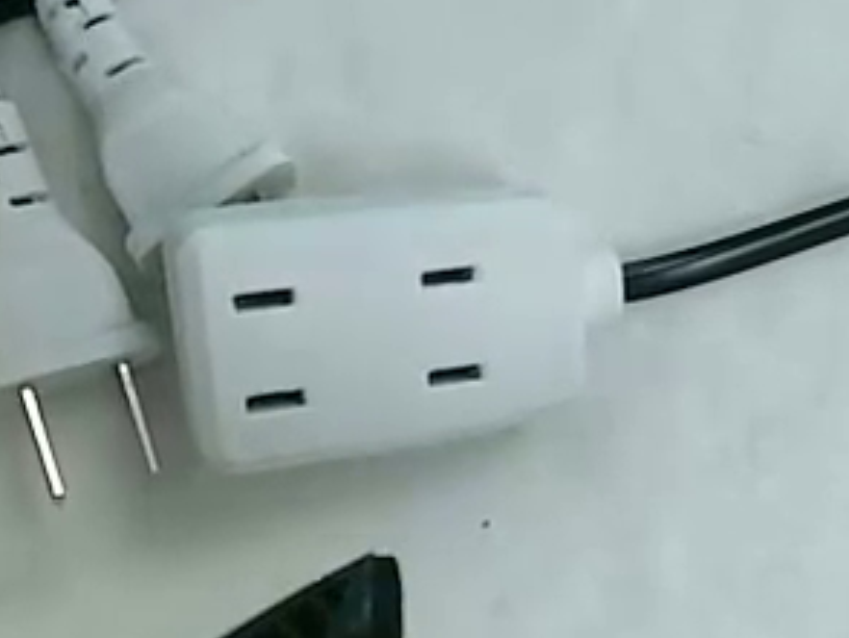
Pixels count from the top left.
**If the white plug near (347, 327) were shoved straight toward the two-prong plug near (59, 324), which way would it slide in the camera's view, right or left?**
left

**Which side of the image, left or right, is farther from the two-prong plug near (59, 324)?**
right

